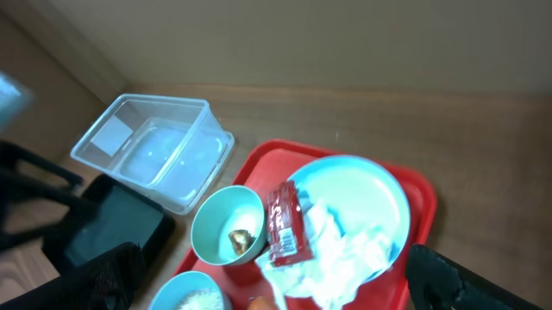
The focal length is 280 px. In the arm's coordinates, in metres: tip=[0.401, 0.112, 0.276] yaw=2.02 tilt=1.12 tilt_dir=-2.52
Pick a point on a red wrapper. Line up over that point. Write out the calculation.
Red wrapper: pixel (290, 251)
Going straight down, the gripper lands: below the image
Gap right in the image: about -0.067 m
Gap up in the image: about 0.090 m
Image right, in the arm's axes = (cos(yaw), sin(yaw)) = (cos(2.02), sin(2.02)) = (-0.434, 0.901)
Image up, in the arm's axes = (-sin(yaw), cos(yaw)) = (-0.901, -0.434)
Move = gap right * image right + gap up * image up = -0.067 * (-0.434, 0.901) + 0.090 * (-0.901, -0.434) = (-0.052, -0.099) m
Target = tip + move = (0.401, 0.112) + (-0.052, -0.099) = (0.349, 0.013) m
Length of the move = sqrt((-0.052)^2 + (-0.099)^2) = 0.112 m
Lined up already (within 0.02 m)? 0.112 >= 0.02, so no
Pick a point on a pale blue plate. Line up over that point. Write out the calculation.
Pale blue plate: pixel (343, 180)
Going straight down, the gripper lands: below the image
Gap right in the image: about 0.010 m
Gap up in the image: about 0.196 m
Image right, in the arm's axes = (cos(yaw), sin(yaw)) = (cos(2.02), sin(2.02)) = (-0.434, 0.901)
Image up, in the arm's axes = (-sin(yaw), cos(yaw)) = (-0.901, -0.434)
Move = gap right * image right + gap up * image up = 0.010 * (-0.434, 0.901) + 0.196 * (-0.901, -0.434) = (-0.181, -0.076) m
Target = tip + move = (0.401, 0.112) + (-0.181, -0.076) = (0.220, 0.036) m
Length of the move = sqrt((-0.181)^2 + (-0.076)^2) = 0.196 m
Lined up already (within 0.02 m)? 0.196 >= 0.02, so no
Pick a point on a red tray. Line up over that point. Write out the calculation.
Red tray: pixel (279, 156)
Going straight down, the gripper lands: below the image
Gap right in the image: about -0.093 m
Gap up in the image: about 0.274 m
Image right, in the arm's axes = (cos(yaw), sin(yaw)) = (cos(2.02), sin(2.02)) = (-0.434, 0.901)
Image up, in the arm's axes = (-sin(yaw), cos(yaw)) = (-0.901, -0.434)
Move = gap right * image right + gap up * image up = -0.093 * (-0.434, 0.901) + 0.274 * (-0.901, -0.434) = (-0.207, -0.203) m
Target = tip + move = (0.401, 0.112) + (-0.207, -0.203) = (0.194, -0.091) m
Length of the move = sqrt((-0.207)^2 + (-0.203)^2) = 0.290 m
Lined up already (within 0.02 m)? 0.290 >= 0.02, so no
